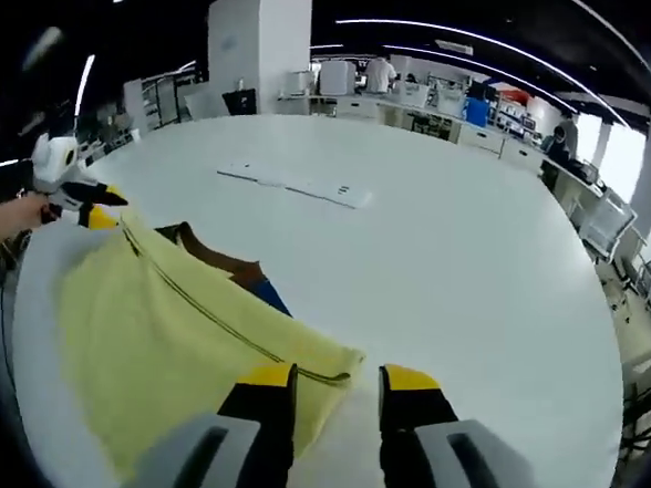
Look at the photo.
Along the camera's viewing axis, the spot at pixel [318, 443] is 99 millimetres out.
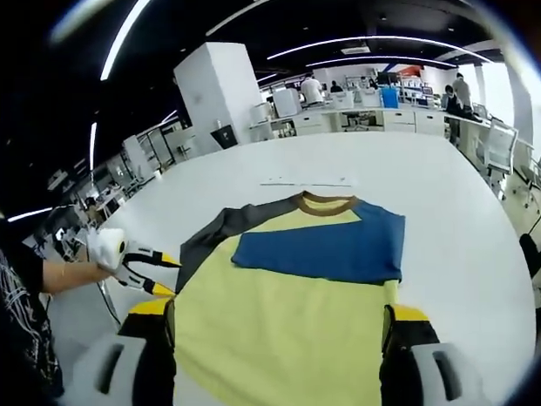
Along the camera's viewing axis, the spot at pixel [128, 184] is 4605 millimetres out.
